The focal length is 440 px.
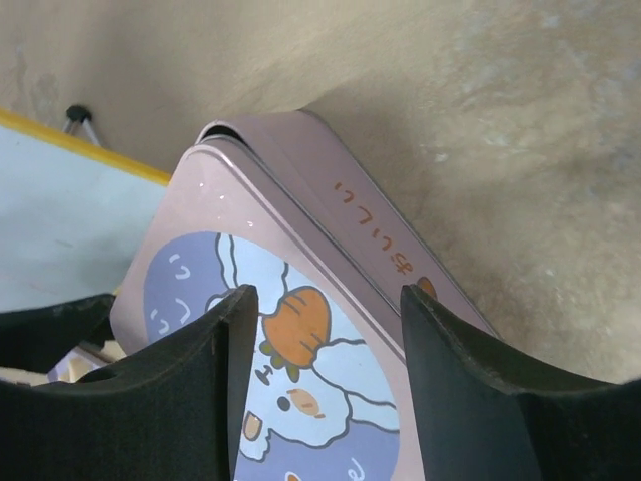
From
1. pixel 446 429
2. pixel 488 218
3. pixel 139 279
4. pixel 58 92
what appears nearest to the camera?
pixel 446 429

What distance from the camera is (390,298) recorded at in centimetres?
17.1

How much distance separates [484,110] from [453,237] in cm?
5.8

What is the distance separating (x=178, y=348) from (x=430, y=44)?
16.0 cm

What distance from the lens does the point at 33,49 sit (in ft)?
1.226

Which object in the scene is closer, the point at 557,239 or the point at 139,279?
the point at 557,239

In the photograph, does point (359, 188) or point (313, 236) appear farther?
point (359, 188)

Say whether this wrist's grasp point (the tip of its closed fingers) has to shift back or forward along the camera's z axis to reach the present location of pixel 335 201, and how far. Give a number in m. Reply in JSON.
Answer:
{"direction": "forward", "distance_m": 0.041}

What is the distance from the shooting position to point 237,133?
7.24 inches

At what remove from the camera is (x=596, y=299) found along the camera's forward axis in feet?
0.570

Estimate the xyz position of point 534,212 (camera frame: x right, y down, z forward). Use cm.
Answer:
(8.9, -1.2, 17.9)

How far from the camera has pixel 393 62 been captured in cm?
19.5

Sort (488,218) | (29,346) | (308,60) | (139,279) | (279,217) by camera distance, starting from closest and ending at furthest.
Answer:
(279,217) → (488,218) → (308,60) → (139,279) → (29,346)

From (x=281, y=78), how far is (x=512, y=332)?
0.173 meters

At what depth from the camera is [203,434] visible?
0.088 m

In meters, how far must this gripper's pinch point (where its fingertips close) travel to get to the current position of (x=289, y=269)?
0.031

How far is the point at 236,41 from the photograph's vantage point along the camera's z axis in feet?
0.801

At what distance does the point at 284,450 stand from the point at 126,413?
18.9 centimetres

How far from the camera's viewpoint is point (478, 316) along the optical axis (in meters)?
0.205

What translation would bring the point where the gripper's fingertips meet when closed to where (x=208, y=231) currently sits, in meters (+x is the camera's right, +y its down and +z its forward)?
(-0.052, -0.021, 0.046)

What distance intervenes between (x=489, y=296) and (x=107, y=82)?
30.2 centimetres

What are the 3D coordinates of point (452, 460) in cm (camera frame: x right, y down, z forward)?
(2.6, 4.4, 8.4)

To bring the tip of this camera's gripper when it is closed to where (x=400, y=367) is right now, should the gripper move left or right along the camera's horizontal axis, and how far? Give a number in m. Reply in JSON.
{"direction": "right", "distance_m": 0.028}

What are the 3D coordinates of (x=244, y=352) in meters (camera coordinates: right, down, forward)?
(-0.022, 0.033, 0.128)

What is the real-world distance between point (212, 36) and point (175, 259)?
131mm

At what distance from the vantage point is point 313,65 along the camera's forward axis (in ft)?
0.721
